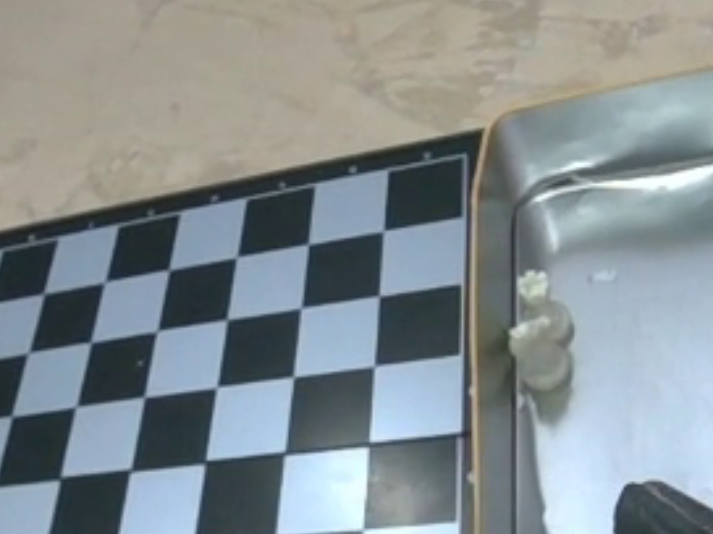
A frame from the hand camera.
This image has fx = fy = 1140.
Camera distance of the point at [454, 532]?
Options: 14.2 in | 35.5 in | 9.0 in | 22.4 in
14.2 in
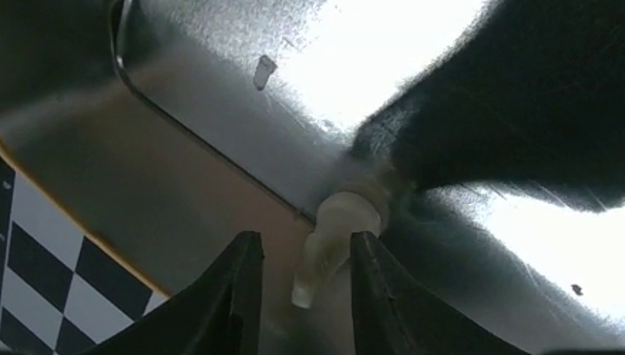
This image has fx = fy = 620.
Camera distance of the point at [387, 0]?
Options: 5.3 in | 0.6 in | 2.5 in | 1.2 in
5.3 in
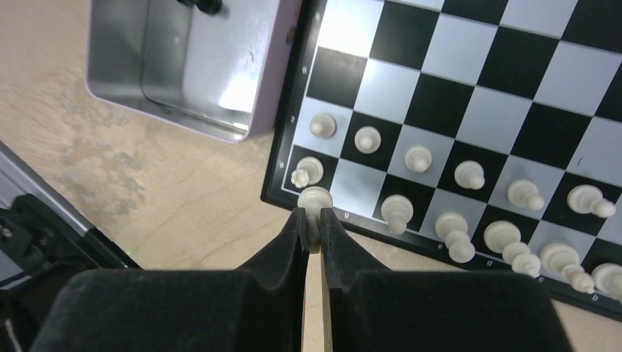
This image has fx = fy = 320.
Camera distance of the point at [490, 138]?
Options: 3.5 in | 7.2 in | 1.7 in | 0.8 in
7.2 in
